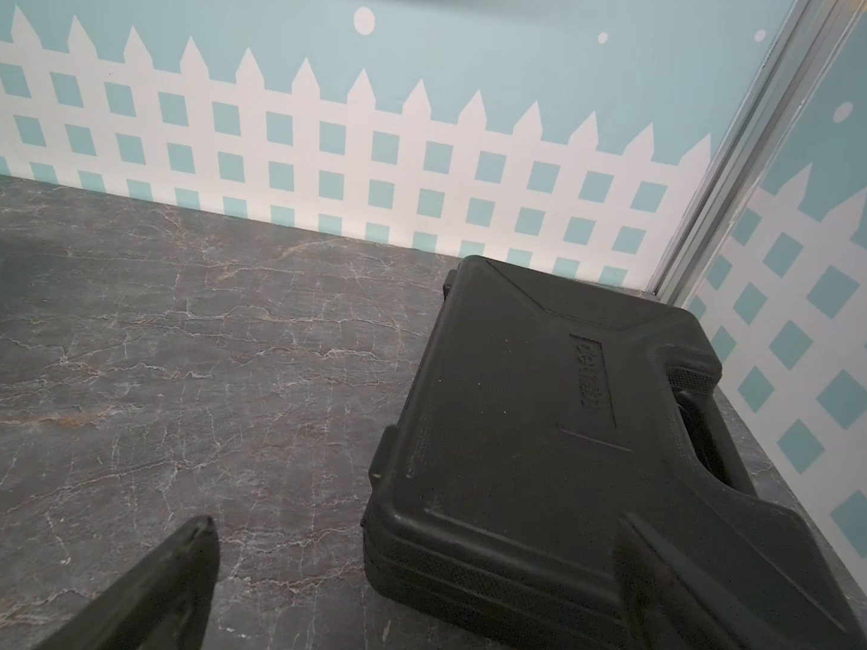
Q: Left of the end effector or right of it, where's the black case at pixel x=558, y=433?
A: Right.
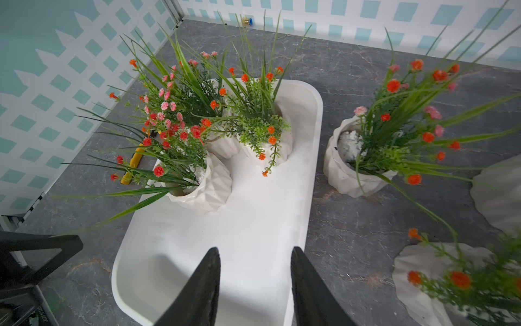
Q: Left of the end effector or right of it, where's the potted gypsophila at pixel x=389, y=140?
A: Right.
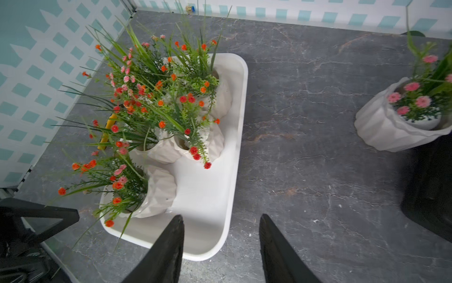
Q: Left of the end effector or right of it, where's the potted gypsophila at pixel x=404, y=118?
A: Right.
